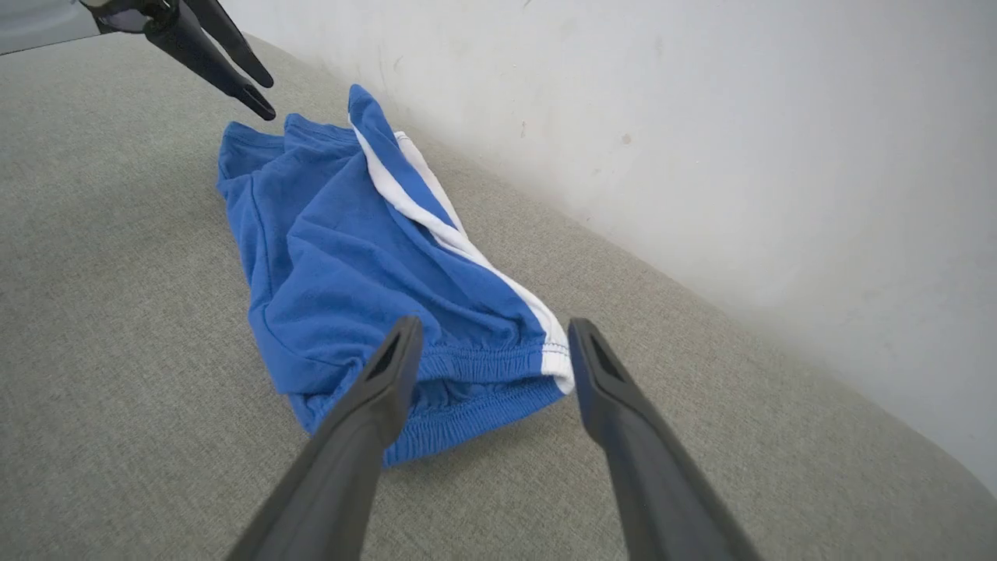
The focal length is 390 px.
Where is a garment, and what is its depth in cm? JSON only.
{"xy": [358, 252], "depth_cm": 24.0}
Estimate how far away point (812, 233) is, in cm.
33.3
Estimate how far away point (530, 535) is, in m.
0.178
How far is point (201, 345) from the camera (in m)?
0.205
